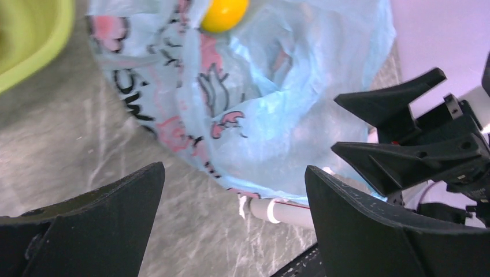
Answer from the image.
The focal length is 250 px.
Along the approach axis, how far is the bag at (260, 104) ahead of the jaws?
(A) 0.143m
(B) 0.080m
A
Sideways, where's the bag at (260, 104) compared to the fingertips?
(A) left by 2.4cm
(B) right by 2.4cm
B
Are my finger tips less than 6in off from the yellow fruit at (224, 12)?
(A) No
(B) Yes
A
